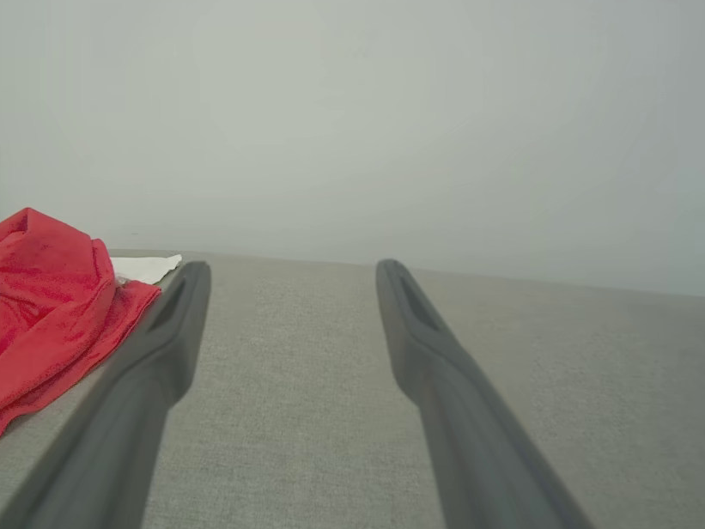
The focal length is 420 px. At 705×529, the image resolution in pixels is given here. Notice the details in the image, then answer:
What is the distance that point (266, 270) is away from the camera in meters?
0.491

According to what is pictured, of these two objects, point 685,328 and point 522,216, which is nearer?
point 685,328

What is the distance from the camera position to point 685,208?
2.371 ft

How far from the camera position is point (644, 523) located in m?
0.255

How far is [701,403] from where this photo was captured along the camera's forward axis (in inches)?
13.92

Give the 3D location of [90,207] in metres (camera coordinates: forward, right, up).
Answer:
(0.692, -0.465, 0.101)

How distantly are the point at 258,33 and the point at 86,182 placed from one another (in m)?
0.390

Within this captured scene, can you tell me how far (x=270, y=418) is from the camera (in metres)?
0.285

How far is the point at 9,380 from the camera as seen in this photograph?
10.25 inches

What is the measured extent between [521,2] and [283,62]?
1.140 ft

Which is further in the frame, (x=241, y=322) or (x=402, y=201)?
(x=402, y=201)

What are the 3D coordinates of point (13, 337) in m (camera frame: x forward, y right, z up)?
(0.303, -0.268, -0.059)

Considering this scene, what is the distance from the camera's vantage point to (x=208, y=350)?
337 millimetres

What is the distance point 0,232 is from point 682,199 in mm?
930

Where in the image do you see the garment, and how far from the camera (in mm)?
[17, 316], 308 mm

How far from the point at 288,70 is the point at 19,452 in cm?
56.8

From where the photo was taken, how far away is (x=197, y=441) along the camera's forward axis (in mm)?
261

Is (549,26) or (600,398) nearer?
(600,398)
